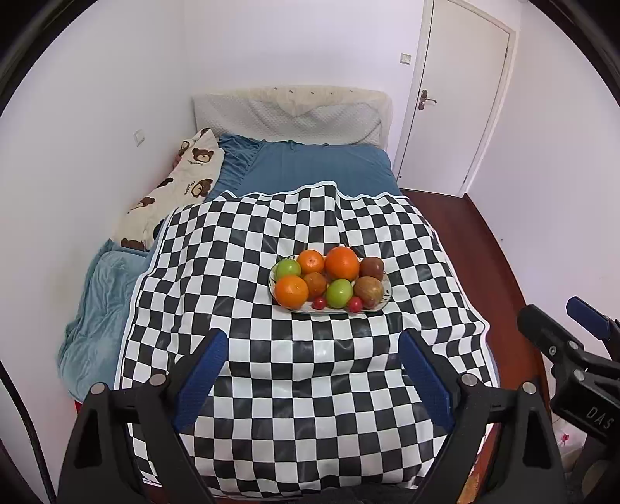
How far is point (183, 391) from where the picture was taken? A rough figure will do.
7 cm.
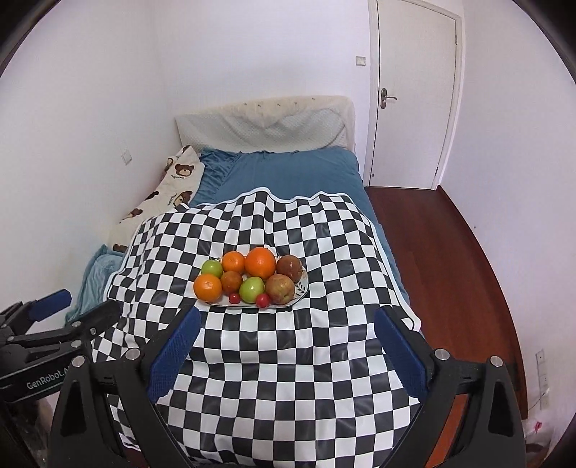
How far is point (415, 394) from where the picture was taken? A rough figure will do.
6 cm.
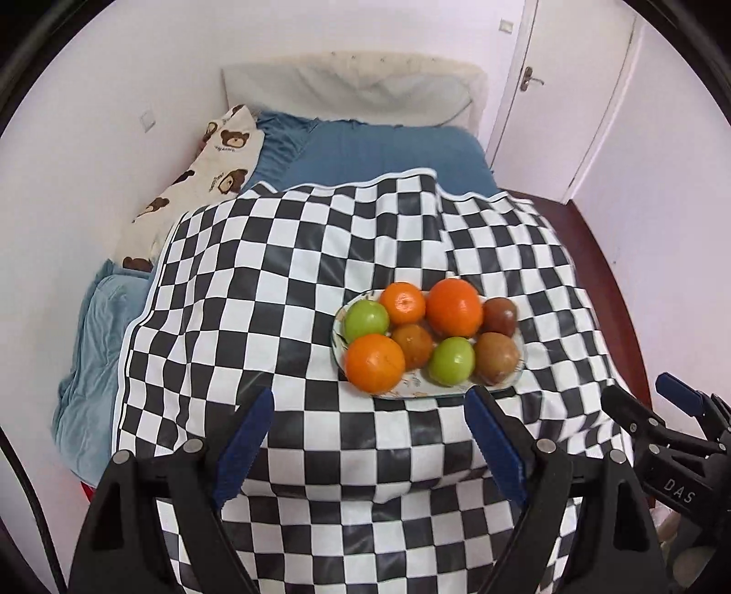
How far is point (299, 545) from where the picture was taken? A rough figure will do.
25 cm.
